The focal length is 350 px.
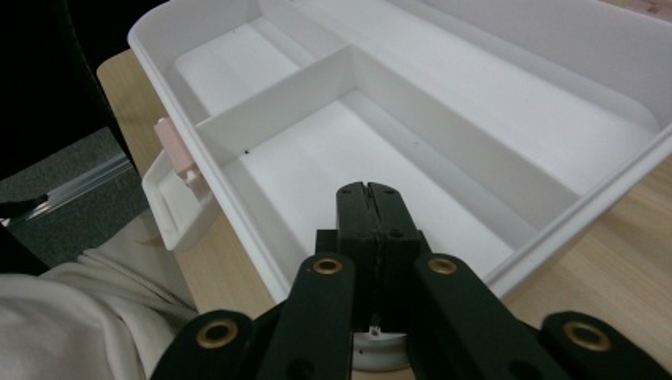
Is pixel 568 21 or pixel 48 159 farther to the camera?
pixel 48 159

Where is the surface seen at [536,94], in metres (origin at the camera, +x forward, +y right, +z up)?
(0.144, 0.085, 0.040)

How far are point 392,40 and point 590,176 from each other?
0.374ft

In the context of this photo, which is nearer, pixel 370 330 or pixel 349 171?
pixel 370 330

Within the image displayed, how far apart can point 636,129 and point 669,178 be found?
15.1cm

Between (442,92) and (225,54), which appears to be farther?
(225,54)

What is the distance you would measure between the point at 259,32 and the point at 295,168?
114 millimetres

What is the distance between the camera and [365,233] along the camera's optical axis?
7.7 centimetres

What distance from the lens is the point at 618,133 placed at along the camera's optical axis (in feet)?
0.41

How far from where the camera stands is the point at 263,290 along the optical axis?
0.734ft

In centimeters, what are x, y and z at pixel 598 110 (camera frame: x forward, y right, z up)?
(13.4, 10.3, 3.1)

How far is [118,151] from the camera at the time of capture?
1.29m

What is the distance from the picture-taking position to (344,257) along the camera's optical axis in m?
0.07

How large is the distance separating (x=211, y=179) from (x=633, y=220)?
0.25m

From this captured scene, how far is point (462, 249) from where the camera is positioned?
0.11 meters

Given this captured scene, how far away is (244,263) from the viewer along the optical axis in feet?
0.78

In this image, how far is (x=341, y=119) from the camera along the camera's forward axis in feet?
0.50

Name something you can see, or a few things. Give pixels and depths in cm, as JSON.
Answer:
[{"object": "tray wall", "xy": [571, 214], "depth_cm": 8.6}]
